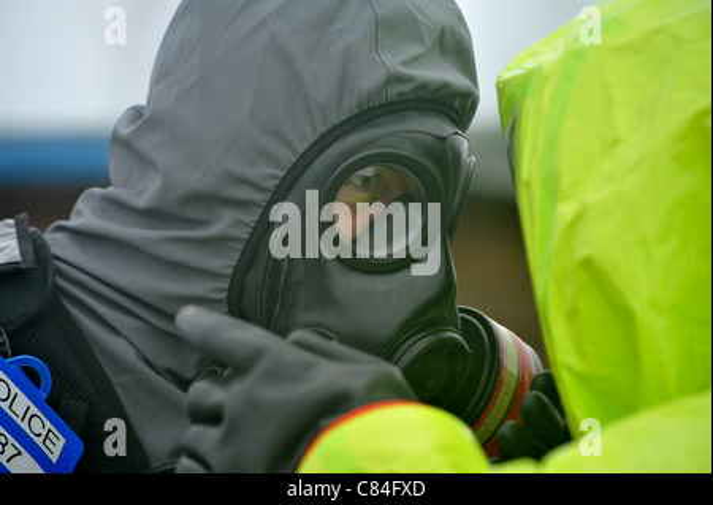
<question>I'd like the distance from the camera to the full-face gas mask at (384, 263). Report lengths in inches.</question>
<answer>I'd say 43.8 inches.</answer>
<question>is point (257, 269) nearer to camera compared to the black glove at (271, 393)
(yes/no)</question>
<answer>no</answer>
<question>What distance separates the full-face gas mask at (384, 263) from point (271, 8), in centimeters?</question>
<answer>Looks like 21.9 centimeters.</answer>
